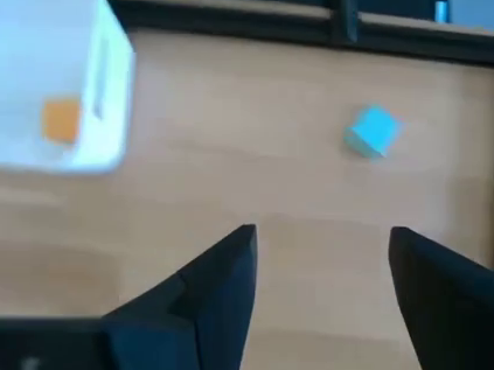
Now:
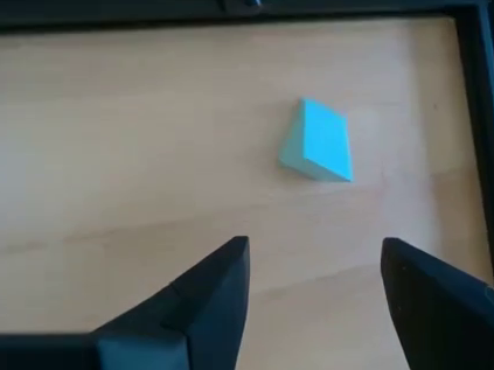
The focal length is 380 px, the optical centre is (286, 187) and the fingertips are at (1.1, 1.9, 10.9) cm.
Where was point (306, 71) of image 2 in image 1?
[377, 88]
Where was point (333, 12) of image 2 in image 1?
[405, 52]
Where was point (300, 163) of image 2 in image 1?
[357, 144]
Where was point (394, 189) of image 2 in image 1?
[421, 177]
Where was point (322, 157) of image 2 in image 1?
[374, 143]
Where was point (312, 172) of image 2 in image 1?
[363, 151]
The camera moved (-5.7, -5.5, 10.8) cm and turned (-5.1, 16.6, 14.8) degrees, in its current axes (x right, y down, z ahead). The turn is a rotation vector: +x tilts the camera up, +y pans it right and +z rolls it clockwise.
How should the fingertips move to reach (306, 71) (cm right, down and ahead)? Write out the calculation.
Same point in image 1: (377, 88)
Lens distortion: small
Without the rotation = (377, 88) rotated by (5.1, -16.6, -14.8) degrees = (234, 47)
Parallax in x = 234 - 306 = -72 px
Pixels from centre = 234 - 286 = -52 px
Depth = (focal length × move right - pixels from centre × move ahead) / parallax = (380 × (-5.7) - (-52) × 10.8) / (-72) = (-2166 - (-561.6)) / (-72) = -1604.4 / (-72) = 22.3 cm
Right of the camera = (x - centre x) × depth / focal length = (306 - 286) × 22.3 / 380 = 1.2 cm
Down from the camera = (y - centre y) × depth / focal length = (71 - 187) × 22.3 / 380 = -6.8 cm
From the fingertips = (right, down, depth) - fingertips = (1.2, -6.8, 22.3) - (1.1, 1.9, 10.9) = (0.1, -8.7, 11.4) cm
Between the fingers? no
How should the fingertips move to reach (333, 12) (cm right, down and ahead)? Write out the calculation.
Same point in image 1: (405, 52)
Lens distortion: small
Without the rotation = (405, 52) rotated by (5.1, -16.6, -14.8) degrees = (252, 6)
Parallax in x = 252 - 333 = -81 px
Pixels from centre = 252 - 286 = -34 px
Depth = (focal length × move right - pixels from centre × move ahead) / parallax = (380 × (-5.7) - (-34) × 10.8) / (-81) = (-2166 - (-367.2)) / (-81) = -1798.8 / (-81) = 22.2 cm
Right of the camera = (x - centre x) × depth / focal length = (333 - 286) × 22.2 / 380 = 2.7 cm
Down from the camera = (y - centre y) × depth / focal length = (12 - 187) × 22.2 / 380 = -10.2 cm
From the fingertips = (right, down, depth) - fingertips = (2.7, -10.2, 22.2) - (1.1, 1.9, 10.9) = (1.6, -12.1, 11.3) cm
Between the fingers? no
